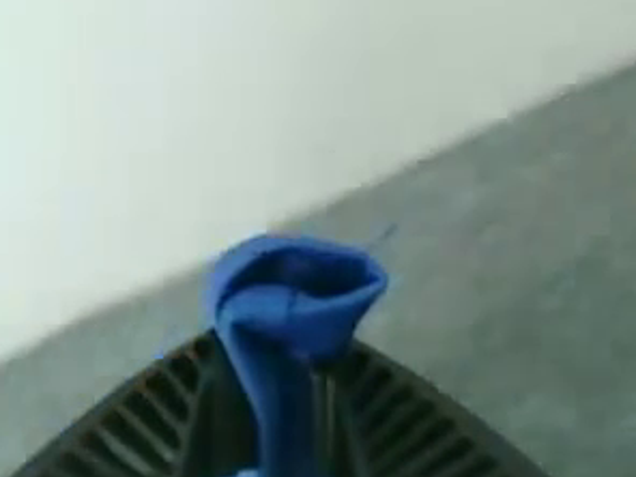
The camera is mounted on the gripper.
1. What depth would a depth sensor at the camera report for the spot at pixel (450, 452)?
around 107 millimeters
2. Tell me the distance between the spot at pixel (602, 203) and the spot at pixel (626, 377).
around 83 millimeters
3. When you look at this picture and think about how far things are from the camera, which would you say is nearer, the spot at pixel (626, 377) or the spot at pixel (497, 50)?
the spot at pixel (626, 377)
